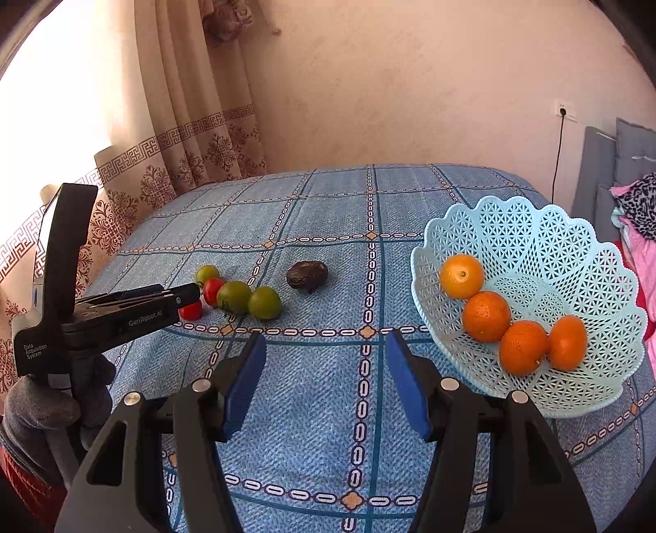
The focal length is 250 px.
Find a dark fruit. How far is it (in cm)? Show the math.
Pixel: (308, 276)
Edge pixels: (288, 269), (325, 280)
Apparent size = sqrt((325 - 288)^2 + (280 - 269)^2) = 39 px
Physical size: about 3.6 cm
Depth = focal length * physical size / apparent size = 250 * 3.6 / 39 = 23.1 cm
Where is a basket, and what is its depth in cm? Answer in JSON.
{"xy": [527, 265], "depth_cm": 19.7}
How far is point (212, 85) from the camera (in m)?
0.61
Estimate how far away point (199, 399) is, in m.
0.07
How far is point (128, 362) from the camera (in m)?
0.19
